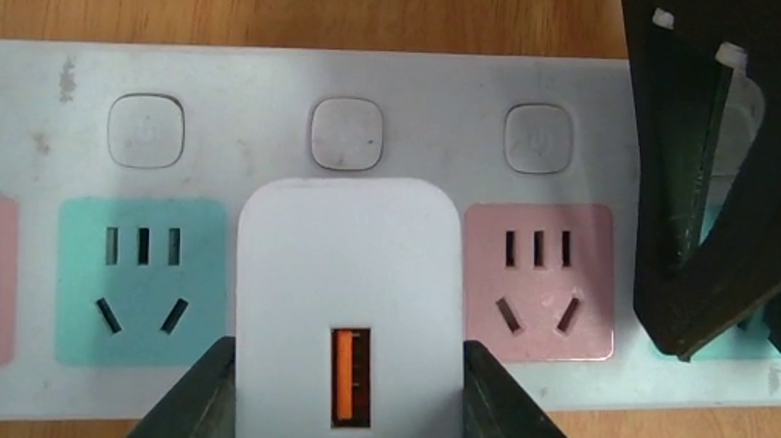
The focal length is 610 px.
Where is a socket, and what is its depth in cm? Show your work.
Location: (536, 261)
Endpoints: (539, 205), (539, 359)
Size in the image = 359 - 205 = 154 px
Real size ~ 3.3 cm
Distance = focal length * real size / size in the image = 610 * 3.3 / 154 = 13.1 cm
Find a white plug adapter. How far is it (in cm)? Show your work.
Location: (350, 263)
Endpoints: (236, 356), (461, 356)
Size in the image = 461 - 236 = 225 px
Real size ~ 2.8 cm
Distance = focal length * real size / size in the image = 610 * 2.8 / 225 = 7.6 cm
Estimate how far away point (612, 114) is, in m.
0.136
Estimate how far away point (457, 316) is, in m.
0.077
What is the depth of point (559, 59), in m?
0.136
